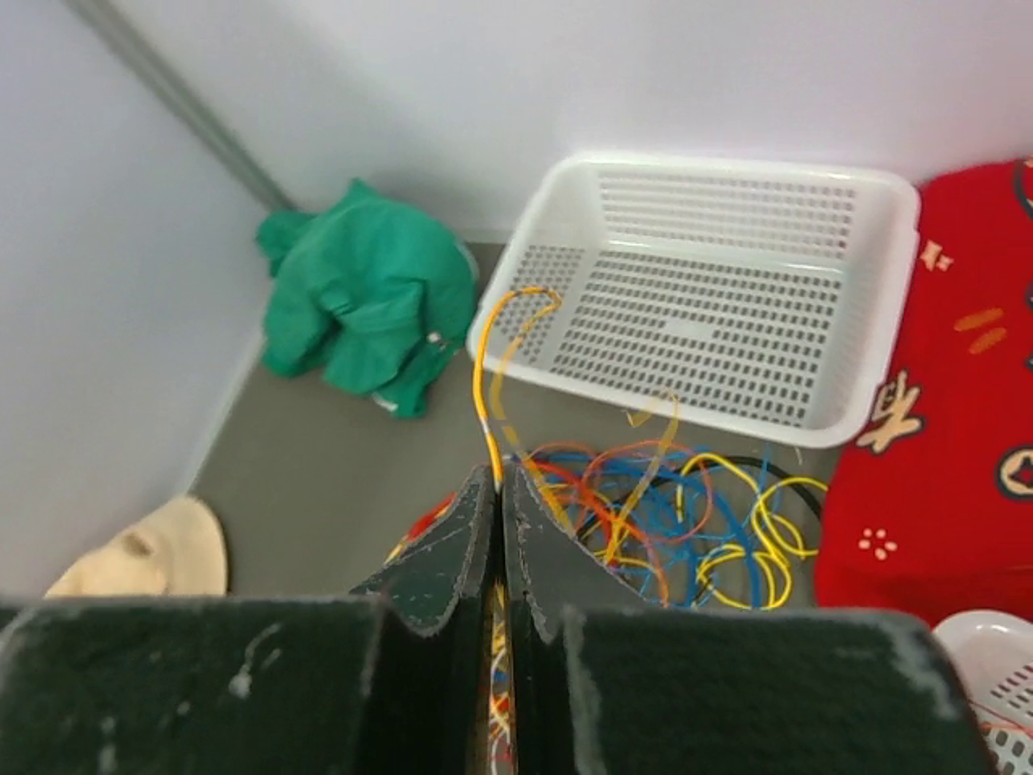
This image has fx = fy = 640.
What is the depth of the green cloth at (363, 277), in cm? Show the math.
True size ≈ 20.9 cm
Edge pixels: (328, 381), (390, 201)
Size in the image = √((390 − 328)² + (381 − 201)²) = 190 px
Distance from the camera = focal length × true size ÷ size in the image = 640 × 20.9 ÷ 190 = 70.4 cm
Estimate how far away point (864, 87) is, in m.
0.50
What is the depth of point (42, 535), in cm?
70.9
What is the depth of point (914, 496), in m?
0.44
